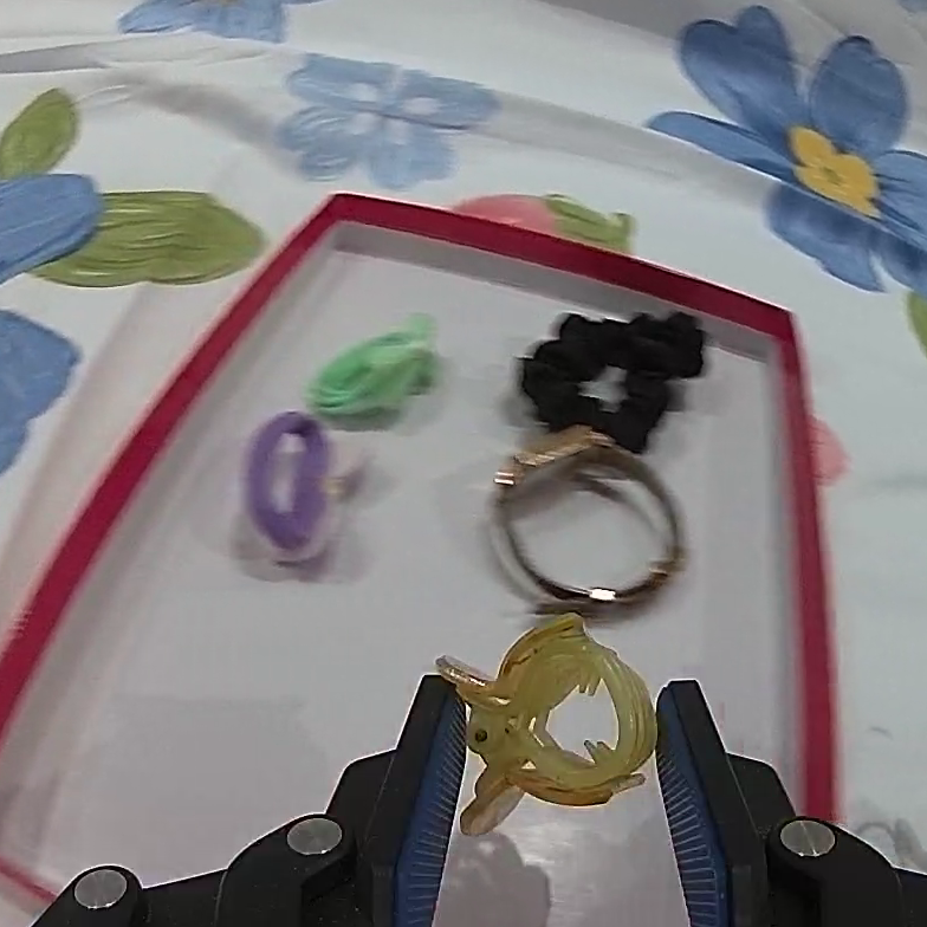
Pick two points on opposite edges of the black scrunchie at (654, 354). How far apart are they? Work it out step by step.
Physical span: about 5.7 cm
Opposite edges: (520, 386), (673, 382)
Apparent span = sqrt((673 - 520)^2 + (386 - 382)^2) = 153 px
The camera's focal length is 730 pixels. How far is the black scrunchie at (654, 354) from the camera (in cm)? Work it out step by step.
Depth = focal length * physical span / apparent span = 730 * 5.7 / 153 = 27.2 cm
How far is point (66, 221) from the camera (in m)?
0.250
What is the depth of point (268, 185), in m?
0.311
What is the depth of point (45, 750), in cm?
14.6
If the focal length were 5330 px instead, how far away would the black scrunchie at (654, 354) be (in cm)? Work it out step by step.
Depth = focal length * physical span / apparent span = 5330 * 5.7 / 153 = 198.6 cm
